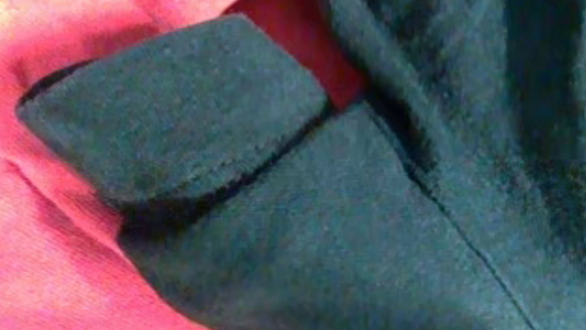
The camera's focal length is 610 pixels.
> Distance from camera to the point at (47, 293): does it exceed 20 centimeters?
nope
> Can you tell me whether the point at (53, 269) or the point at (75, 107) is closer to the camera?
the point at (75, 107)
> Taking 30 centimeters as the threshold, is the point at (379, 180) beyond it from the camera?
nope
